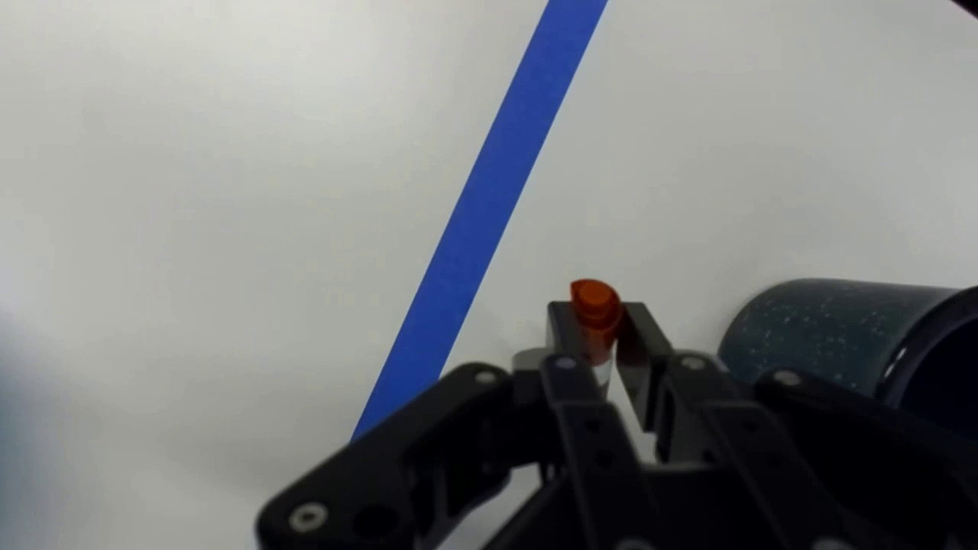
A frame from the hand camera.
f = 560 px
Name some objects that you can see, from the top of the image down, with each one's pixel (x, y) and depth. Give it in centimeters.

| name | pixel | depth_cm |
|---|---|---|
| blue tape strip | [451, 282] | 24.0 |
| dark speckled mug | [914, 349] | 18.2 |

